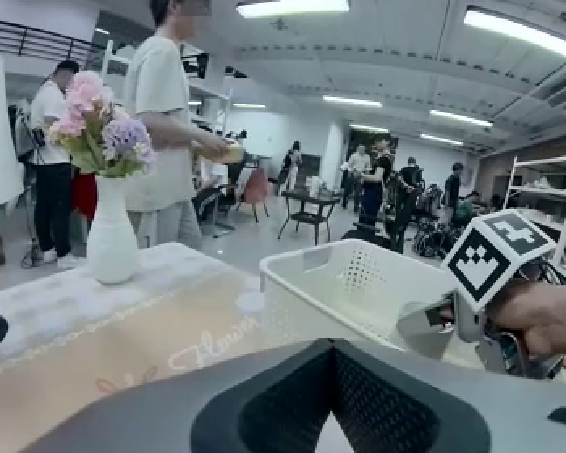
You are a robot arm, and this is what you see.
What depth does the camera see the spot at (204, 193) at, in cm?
Looks like 264.1 centimetres.

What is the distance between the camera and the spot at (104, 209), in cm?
That's 41.5 centimetres.

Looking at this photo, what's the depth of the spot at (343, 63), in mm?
About 3230 millimetres from the camera.

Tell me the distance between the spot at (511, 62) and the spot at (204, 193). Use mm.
~3992 millimetres

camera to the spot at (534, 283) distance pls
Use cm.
It's roughly 15.0 centimetres from the lens.

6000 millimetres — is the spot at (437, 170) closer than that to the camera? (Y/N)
Y

